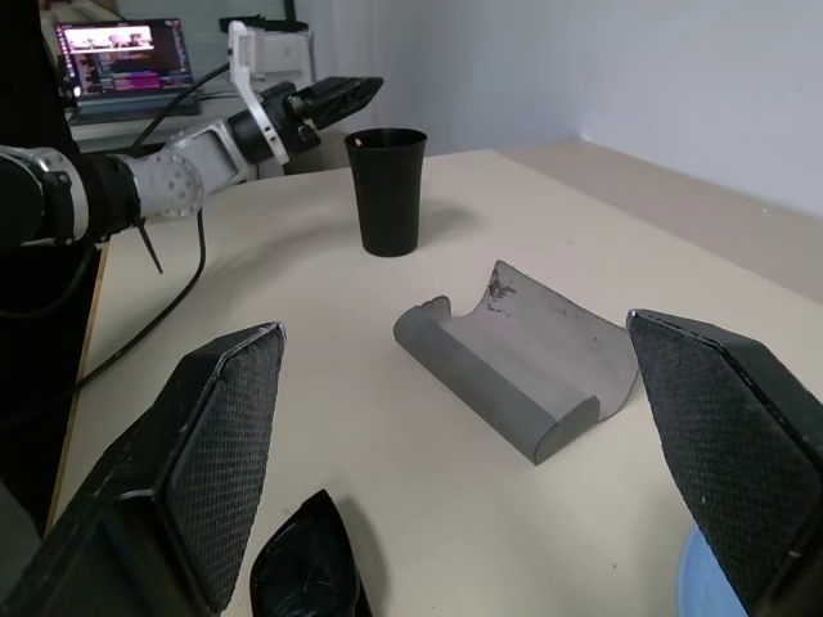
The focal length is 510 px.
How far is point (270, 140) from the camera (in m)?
0.45
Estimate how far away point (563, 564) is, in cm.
24.0
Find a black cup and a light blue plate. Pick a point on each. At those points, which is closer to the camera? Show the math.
Black cup: at (390, 211), depth ≈ 49.8 cm
Light blue plate: at (704, 590), depth ≈ 21.8 cm
Comparison: 21.8 < 49.8
Closer: light blue plate
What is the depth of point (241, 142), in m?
0.45
